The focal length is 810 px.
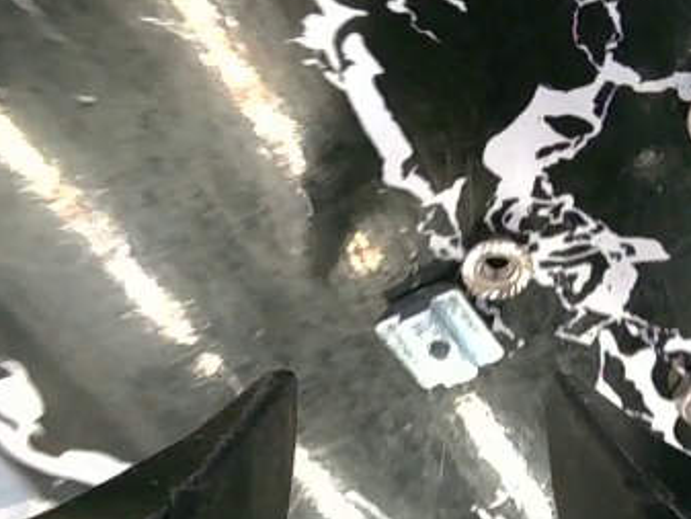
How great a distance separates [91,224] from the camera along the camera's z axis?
0.164 m

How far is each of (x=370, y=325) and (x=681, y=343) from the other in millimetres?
65

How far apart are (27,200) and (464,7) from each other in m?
0.092

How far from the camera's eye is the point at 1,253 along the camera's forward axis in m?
0.171

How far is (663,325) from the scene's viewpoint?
158mm

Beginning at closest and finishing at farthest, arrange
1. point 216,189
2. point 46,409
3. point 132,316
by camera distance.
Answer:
point 216,189 < point 132,316 < point 46,409

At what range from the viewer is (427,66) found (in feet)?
0.443

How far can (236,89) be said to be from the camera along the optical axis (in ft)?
0.469

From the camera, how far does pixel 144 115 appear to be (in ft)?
0.487

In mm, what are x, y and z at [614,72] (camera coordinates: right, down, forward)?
(45, -31, 131)

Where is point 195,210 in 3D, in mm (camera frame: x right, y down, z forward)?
(-28, -9, 158)

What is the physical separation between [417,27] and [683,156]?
0.052 metres

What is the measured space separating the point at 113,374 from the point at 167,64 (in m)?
0.078

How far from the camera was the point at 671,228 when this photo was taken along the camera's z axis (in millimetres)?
146

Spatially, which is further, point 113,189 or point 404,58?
point 113,189

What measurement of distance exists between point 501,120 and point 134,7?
64 millimetres

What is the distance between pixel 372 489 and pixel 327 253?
0.071 metres

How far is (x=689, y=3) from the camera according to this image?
0.402 feet

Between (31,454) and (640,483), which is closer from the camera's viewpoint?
(640,483)

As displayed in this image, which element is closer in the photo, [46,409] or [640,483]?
[640,483]

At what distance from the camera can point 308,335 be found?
17.3cm

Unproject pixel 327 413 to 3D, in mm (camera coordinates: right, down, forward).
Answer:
(-4, 36, 186)

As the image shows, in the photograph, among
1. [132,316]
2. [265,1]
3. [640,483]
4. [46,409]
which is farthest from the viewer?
[46,409]
